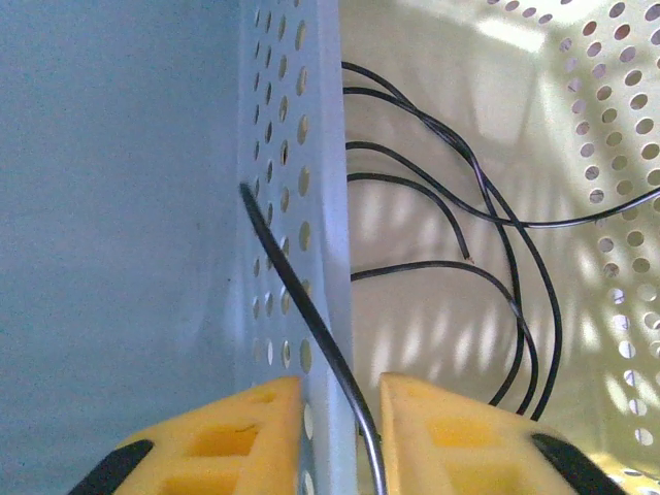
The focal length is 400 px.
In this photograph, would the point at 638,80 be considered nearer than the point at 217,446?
No

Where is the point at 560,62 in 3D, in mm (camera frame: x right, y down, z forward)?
(150, -123, 263)

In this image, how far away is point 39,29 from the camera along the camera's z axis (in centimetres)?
14.7

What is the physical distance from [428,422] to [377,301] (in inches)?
4.58

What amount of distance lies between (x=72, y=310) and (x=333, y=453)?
105mm

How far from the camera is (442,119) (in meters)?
0.226

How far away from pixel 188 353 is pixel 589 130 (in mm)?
262

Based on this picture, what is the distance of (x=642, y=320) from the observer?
21.6cm

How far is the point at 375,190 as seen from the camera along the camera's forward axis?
197 mm

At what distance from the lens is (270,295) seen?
12.1cm

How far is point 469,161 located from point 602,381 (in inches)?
5.84

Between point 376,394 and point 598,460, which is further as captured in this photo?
point 598,460

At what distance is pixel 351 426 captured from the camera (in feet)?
0.257

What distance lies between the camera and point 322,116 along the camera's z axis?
0.093 m

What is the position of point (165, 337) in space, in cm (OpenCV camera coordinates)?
(-6.0, 3.2, 14.3)

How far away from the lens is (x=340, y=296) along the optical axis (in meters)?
0.084

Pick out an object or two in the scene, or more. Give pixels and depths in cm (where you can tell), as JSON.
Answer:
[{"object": "blue basket", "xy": [309, 206], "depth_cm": 9.5}, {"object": "black cable", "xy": [309, 320]}]

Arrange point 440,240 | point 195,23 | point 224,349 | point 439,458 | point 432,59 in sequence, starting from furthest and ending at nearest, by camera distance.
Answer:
point 432,59, point 440,240, point 195,23, point 224,349, point 439,458
